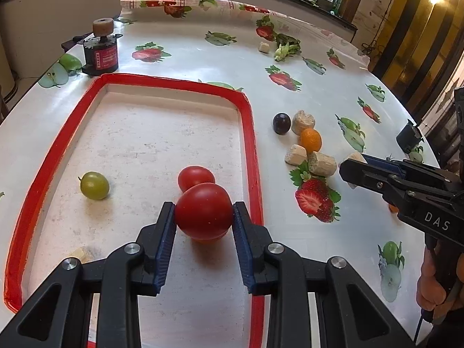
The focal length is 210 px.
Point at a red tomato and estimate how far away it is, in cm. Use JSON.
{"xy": [203, 209], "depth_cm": 10.6}
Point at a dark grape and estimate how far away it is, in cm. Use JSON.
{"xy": [282, 121], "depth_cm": 27.3}
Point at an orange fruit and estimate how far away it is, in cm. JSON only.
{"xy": [311, 140], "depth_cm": 25.1}
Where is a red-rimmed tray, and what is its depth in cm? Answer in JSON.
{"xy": [29, 214], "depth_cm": 13.9}
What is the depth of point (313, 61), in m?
0.517
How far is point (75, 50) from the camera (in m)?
0.311
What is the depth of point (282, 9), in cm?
105.0
